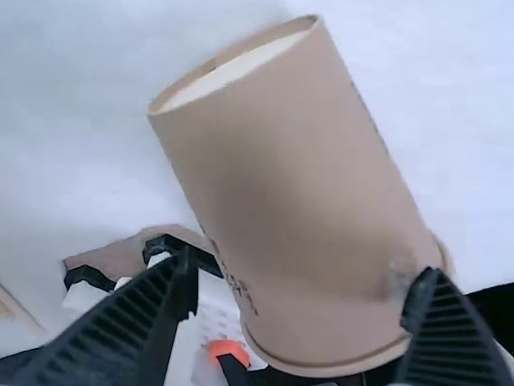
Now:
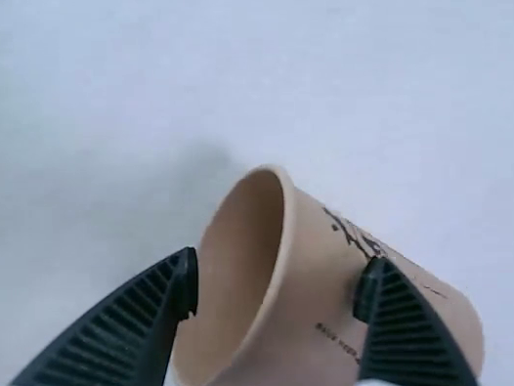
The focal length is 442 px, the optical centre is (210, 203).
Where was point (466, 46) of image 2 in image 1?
out of view
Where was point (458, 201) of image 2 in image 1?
out of view
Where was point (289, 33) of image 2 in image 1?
out of view
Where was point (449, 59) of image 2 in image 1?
out of view
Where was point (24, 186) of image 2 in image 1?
out of view
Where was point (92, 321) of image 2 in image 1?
on the gripper
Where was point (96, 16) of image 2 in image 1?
out of view
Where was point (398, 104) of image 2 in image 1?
out of view
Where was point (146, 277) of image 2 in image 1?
on the gripper
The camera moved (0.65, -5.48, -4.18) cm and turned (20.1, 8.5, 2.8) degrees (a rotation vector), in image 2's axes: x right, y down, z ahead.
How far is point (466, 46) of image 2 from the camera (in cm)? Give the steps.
In image 1: out of view, so can't triangulate
Depth by eye ≈ 15.4 cm
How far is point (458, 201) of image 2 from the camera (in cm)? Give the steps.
In image 1: out of view, so can't triangulate
Depth by eye ≈ 17.3 cm
